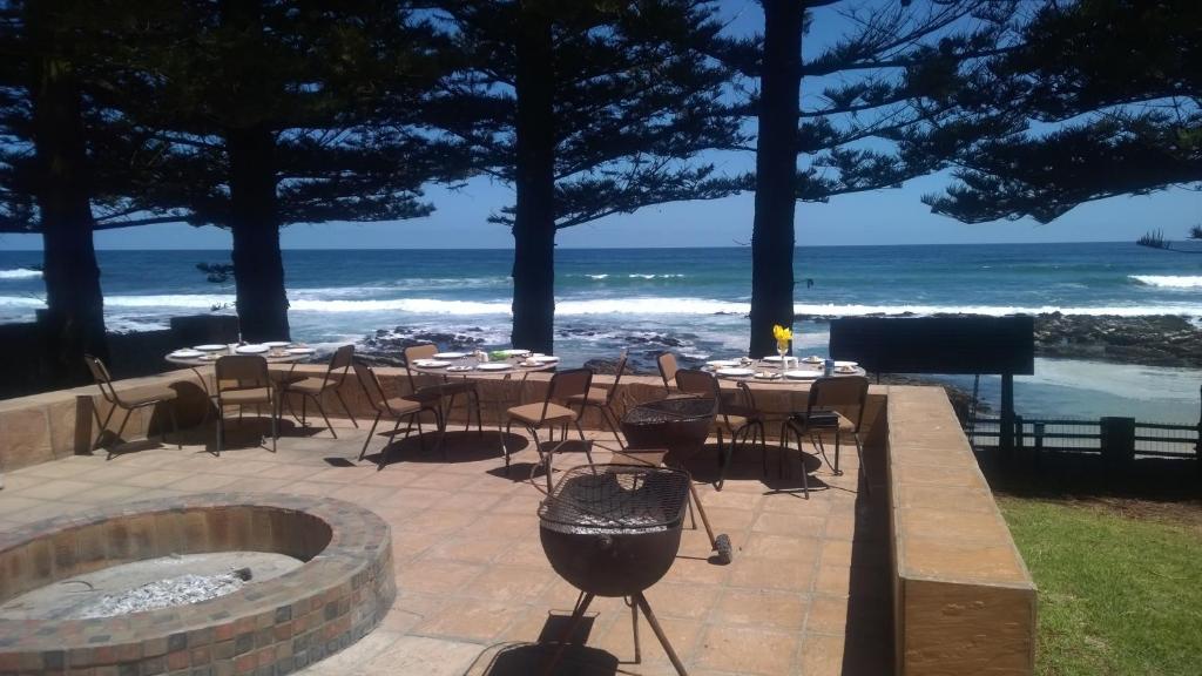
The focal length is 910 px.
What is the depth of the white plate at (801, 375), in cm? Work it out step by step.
Endpoints: (785, 374), (822, 374)
Real size ≈ 19.6 cm
Size in the image = 822 - 785 = 37 px
Depth = focal length × real size / size in the image = 910 × 19.6 / 37 = 482.1 cm
